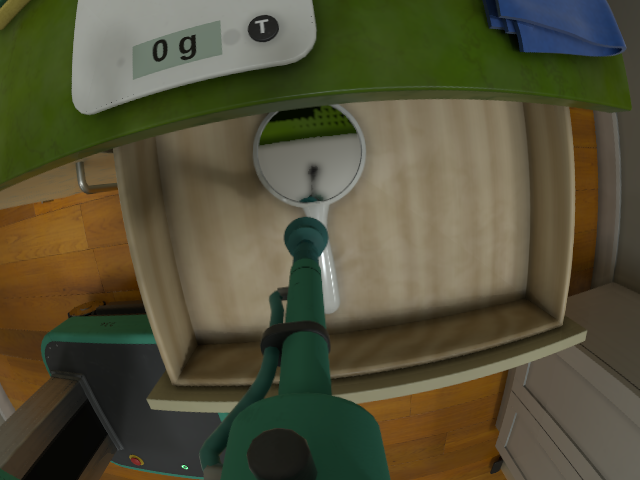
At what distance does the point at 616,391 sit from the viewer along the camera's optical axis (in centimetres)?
37.2

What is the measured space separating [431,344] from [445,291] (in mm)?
75

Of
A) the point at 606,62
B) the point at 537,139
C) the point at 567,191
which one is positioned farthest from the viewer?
the point at 537,139

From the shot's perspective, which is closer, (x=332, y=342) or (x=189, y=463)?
(x=332, y=342)

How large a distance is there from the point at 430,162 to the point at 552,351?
0.26 metres

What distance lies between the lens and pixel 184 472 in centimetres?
64.9

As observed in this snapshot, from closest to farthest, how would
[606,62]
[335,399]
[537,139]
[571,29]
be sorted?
[335,399]
[571,29]
[606,62]
[537,139]

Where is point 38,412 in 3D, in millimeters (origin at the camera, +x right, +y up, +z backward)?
(-624, -382, -420)

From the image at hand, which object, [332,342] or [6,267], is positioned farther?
[6,267]

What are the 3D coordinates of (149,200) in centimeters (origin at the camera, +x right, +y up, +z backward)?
(-17.5, 4.1, -28.9)

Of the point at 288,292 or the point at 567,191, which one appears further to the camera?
the point at 567,191

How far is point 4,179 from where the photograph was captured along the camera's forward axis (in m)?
0.18

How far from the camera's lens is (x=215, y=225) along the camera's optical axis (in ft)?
1.08

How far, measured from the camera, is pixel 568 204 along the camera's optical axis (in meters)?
0.26

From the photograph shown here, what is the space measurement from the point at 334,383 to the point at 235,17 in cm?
30.8

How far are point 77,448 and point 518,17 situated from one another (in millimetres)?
1012

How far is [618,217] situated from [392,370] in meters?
1.00

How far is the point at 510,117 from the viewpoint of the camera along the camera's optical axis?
0.31m

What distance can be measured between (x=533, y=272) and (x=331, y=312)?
0.27m

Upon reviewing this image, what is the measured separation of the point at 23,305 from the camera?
81.2cm

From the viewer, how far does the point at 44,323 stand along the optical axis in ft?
2.72

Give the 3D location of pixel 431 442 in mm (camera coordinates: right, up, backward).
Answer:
(419, -761, -961)

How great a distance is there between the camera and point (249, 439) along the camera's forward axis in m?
0.06
